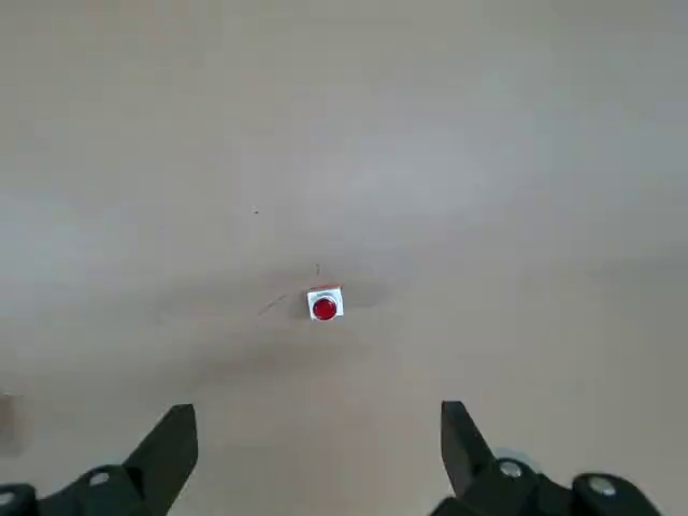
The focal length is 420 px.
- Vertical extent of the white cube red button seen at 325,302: 0.087 m
